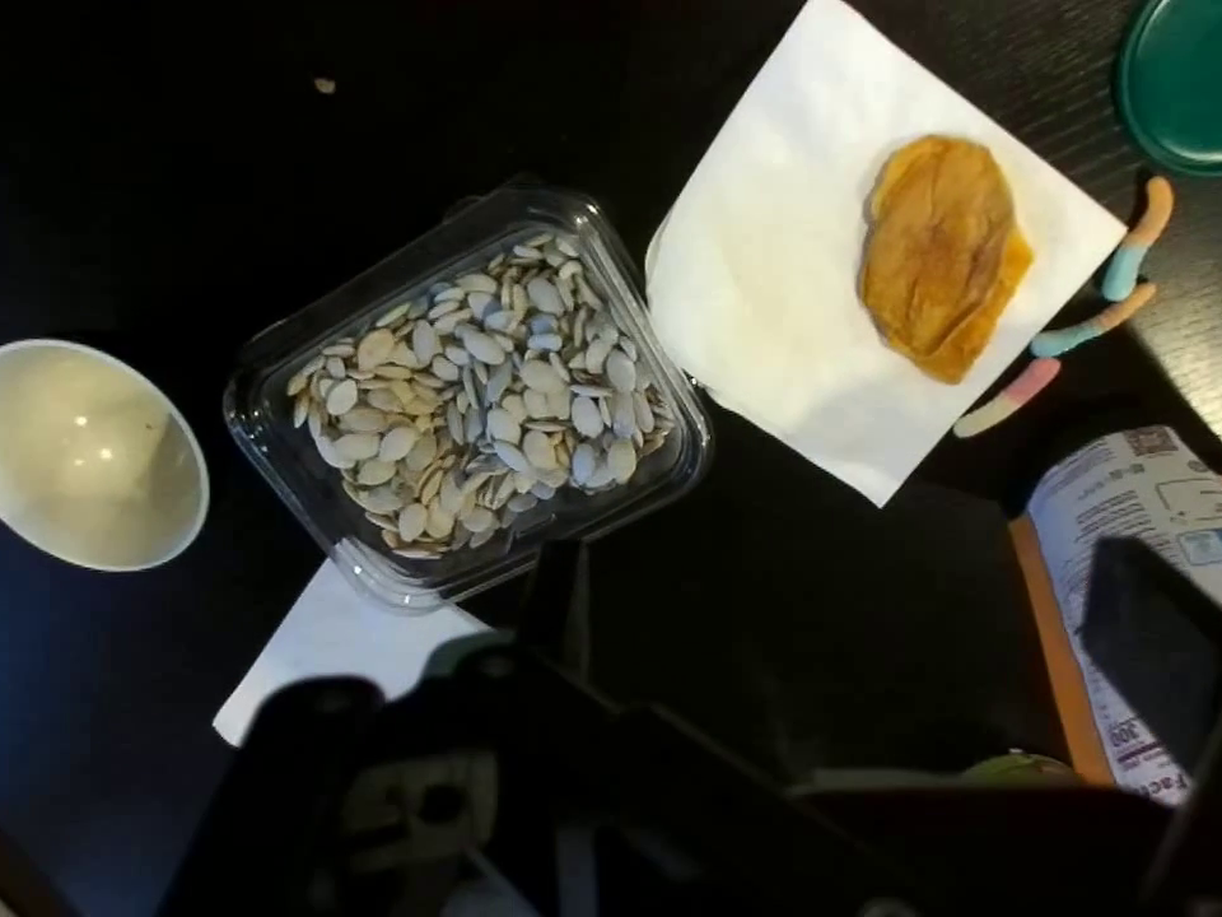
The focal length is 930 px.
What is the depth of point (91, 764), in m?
0.602
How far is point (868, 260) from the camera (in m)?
0.415
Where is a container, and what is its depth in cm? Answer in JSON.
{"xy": [483, 408], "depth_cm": 43.6}
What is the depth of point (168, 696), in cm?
57.0
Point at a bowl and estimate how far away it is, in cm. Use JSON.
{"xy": [82, 455], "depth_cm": 47.0}
